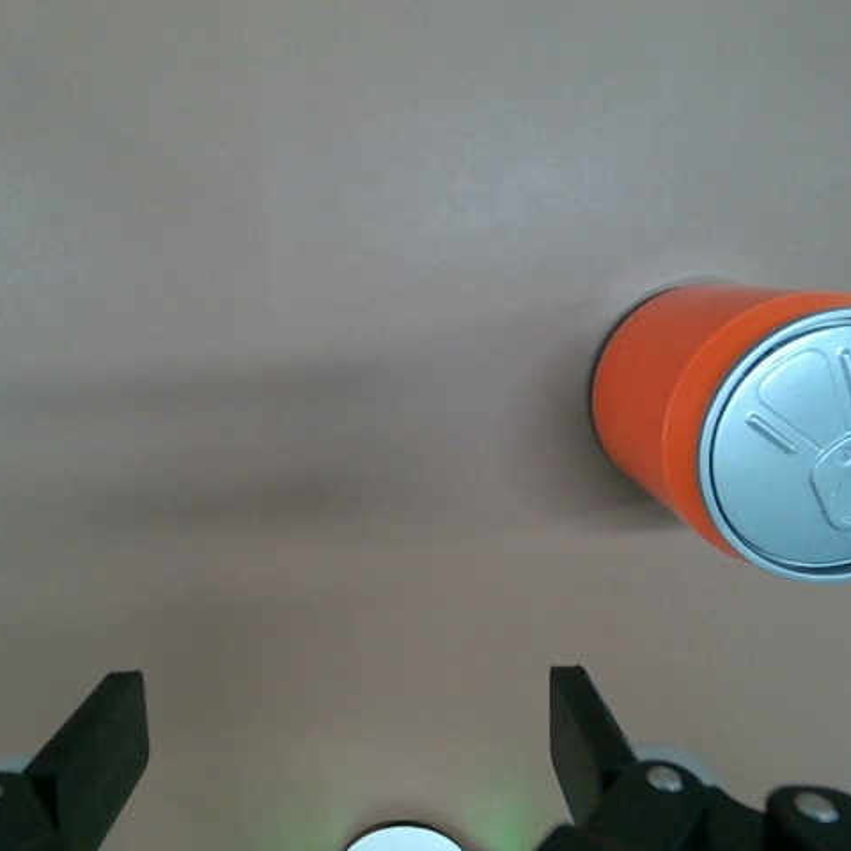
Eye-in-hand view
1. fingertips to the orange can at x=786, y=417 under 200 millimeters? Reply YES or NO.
NO
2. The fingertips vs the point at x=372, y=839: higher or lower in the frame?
higher
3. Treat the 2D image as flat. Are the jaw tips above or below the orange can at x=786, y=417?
below
